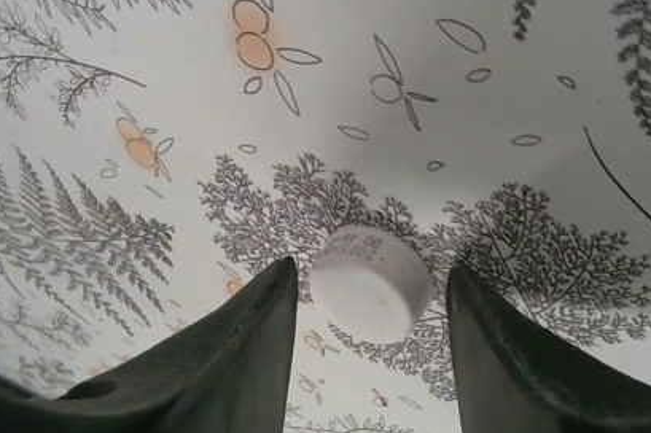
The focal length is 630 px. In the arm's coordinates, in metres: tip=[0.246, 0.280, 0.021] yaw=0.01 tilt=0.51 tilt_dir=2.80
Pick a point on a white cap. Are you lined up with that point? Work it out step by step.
White cap: pixel (371, 280)
Where the gripper would land: (371, 275)
Gap right in the image: about 0.001 m
Gap up in the image: about -0.001 m
Image right, in the arm's axes = (cos(yaw), sin(yaw)) = (cos(0.01), sin(0.01)) = (1.000, 0.010)
Image up, in the arm's axes = (-sin(yaw), cos(yaw)) = (-0.010, 1.000)
Move = gap right * image right + gap up * image up = 0.001 * (1.000, 0.010) + (-0.001) * (-0.010, 1.000) = (0.001, -0.001) m
Target = tip + move = (0.246, 0.280) + (0.001, -0.001) = (0.247, 0.279) m
Distance to move = sqrt(0.001^2 + (-0.001)^2) = 0.001 m
Lined up (within 0.02 m)? 0.001 < 0.02, so yes
